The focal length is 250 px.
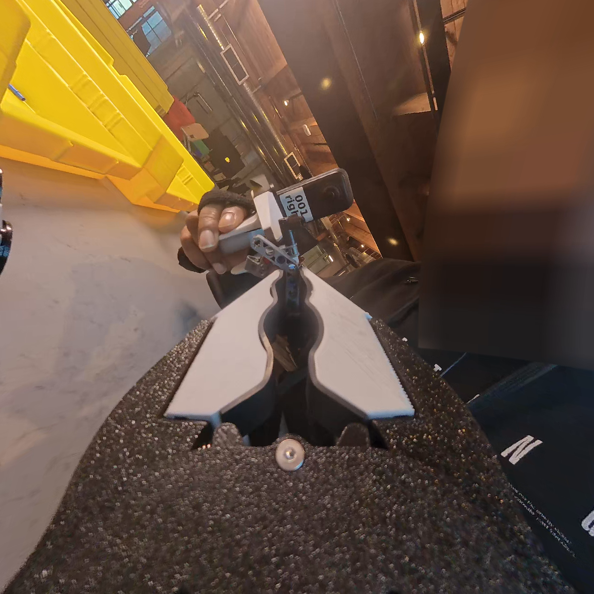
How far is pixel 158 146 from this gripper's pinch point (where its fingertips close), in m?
0.327

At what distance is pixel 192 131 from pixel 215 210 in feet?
10.458

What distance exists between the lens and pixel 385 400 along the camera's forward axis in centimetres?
6.7

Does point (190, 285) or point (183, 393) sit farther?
point (190, 285)

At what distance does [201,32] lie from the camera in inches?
165.26

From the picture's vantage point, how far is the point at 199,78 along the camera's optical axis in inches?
173.72

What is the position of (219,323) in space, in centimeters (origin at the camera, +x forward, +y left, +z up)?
(9.3, 2.9, -1.0)

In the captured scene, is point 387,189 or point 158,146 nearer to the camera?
point 158,146

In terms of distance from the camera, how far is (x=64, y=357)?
0.452ft

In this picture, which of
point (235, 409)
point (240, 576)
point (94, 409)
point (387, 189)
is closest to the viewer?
point (240, 576)

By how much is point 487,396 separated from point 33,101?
583 millimetres

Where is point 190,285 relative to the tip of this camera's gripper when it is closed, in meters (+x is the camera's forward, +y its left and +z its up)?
(0.197, 0.149, 0.002)

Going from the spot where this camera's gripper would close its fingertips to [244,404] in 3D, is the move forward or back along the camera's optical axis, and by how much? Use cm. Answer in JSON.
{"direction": "back", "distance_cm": 8.6}

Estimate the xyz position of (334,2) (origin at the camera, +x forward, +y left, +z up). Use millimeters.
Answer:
(2727, -415, 3228)

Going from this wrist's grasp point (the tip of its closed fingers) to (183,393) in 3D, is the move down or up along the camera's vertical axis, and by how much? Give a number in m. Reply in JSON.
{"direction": "down", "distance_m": 0.041}

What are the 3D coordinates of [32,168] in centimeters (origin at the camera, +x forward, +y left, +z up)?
(22.6, 24.0, 11.7)

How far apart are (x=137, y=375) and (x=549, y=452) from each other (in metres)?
0.309

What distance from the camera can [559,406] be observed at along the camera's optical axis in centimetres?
20.7

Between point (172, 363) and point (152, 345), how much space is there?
152mm

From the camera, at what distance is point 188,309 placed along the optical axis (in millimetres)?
297

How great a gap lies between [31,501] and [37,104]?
41.8 cm

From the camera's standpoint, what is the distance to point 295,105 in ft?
16.012

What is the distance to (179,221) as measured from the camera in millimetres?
522

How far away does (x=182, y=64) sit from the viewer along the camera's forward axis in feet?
13.900

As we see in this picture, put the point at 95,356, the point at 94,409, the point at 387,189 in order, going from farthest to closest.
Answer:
the point at 387,189
the point at 95,356
the point at 94,409

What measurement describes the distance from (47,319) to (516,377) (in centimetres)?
35.7

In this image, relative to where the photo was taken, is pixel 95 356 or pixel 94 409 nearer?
pixel 94 409
